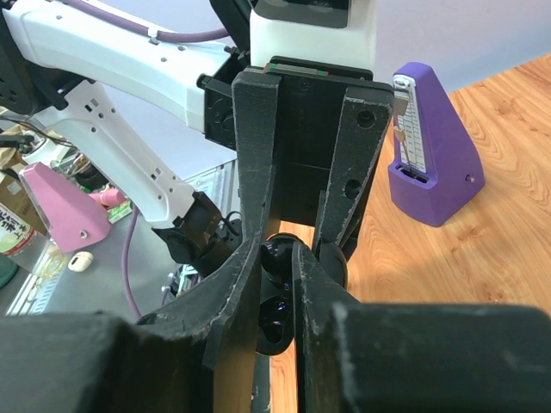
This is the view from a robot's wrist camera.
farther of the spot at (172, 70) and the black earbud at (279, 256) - the spot at (172, 70)
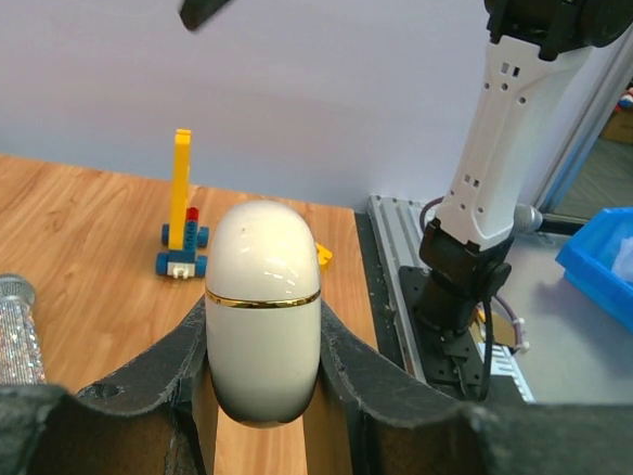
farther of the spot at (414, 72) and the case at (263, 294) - the spot at (414, 72)
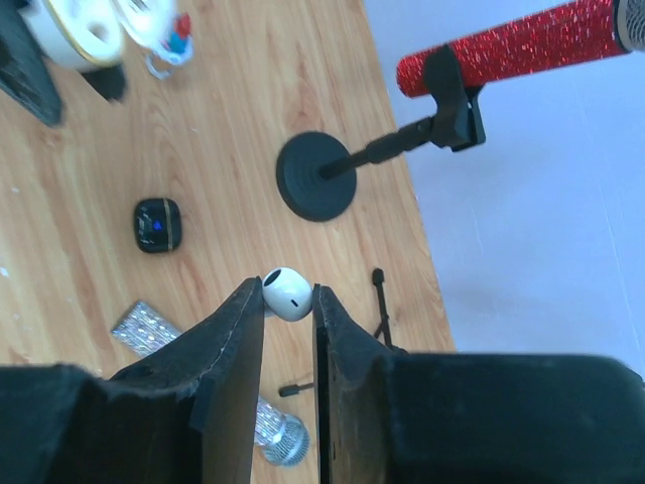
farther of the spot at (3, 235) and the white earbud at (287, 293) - the spot at (3, 235)
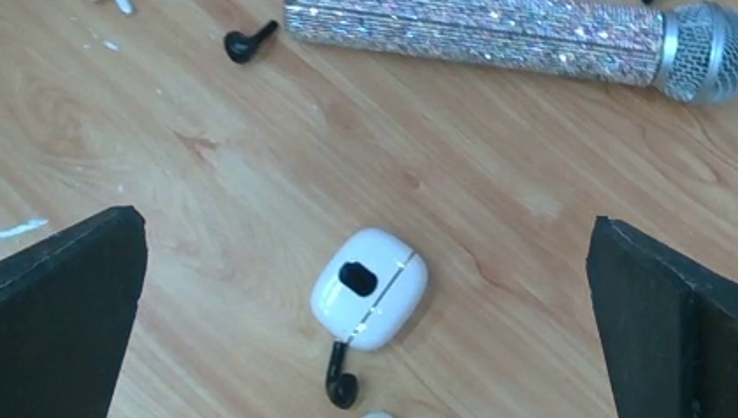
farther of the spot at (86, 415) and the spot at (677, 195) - the spot at (677, 195)
